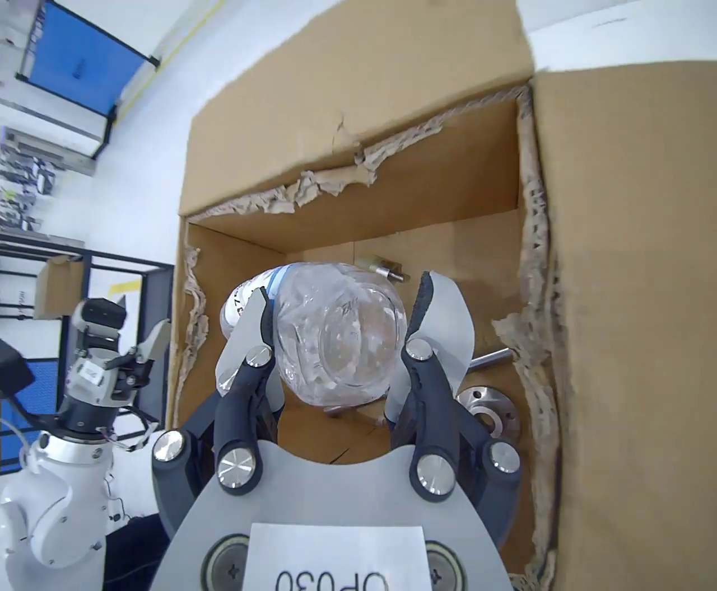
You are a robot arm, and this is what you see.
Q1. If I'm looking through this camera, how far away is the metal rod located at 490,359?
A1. 9.2 inches.

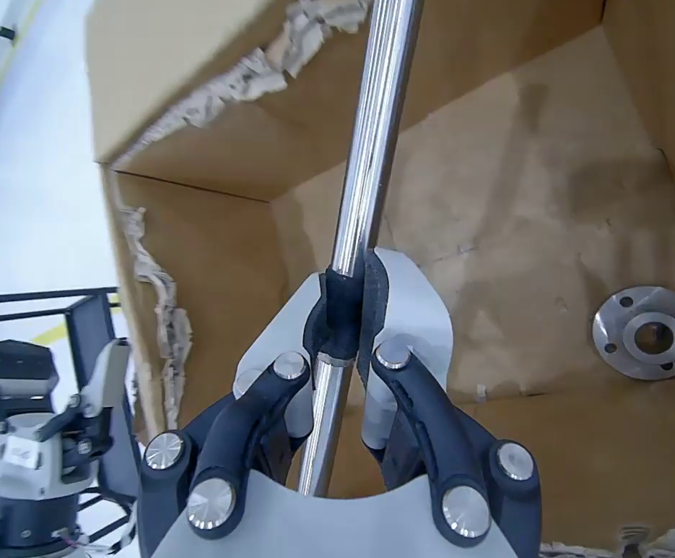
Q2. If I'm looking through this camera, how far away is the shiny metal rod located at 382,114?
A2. 4.0 inches.

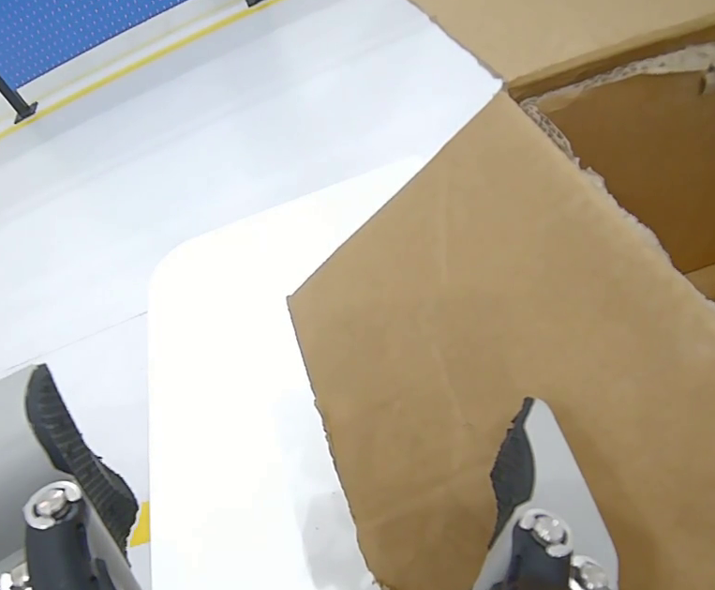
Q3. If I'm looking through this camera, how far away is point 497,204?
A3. 6.6 inches.

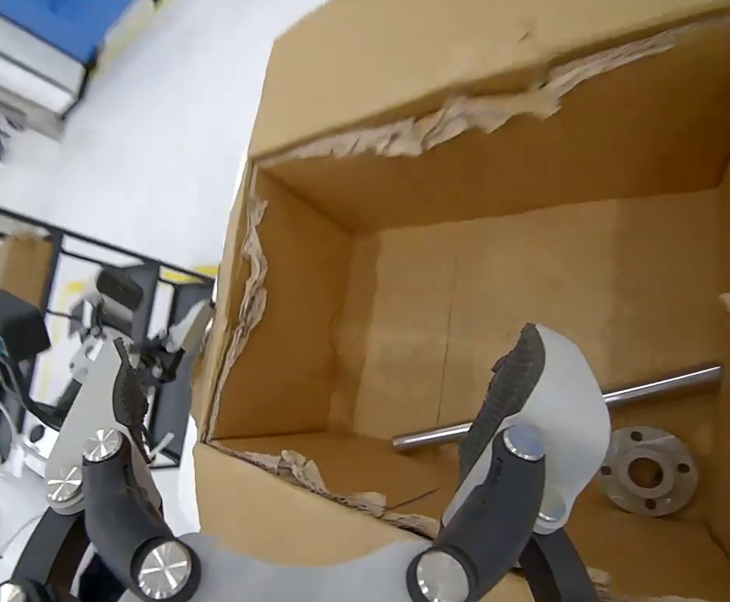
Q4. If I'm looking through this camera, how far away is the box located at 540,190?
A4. 11.5 inches.

